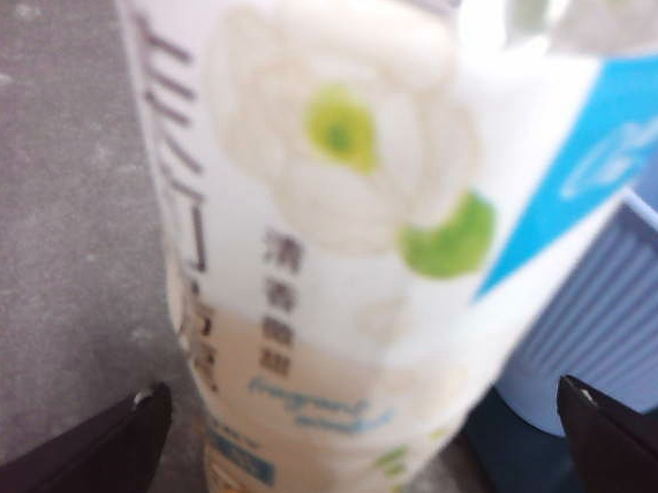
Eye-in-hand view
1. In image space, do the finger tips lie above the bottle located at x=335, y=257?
No.
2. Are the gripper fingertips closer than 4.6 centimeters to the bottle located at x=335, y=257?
No.
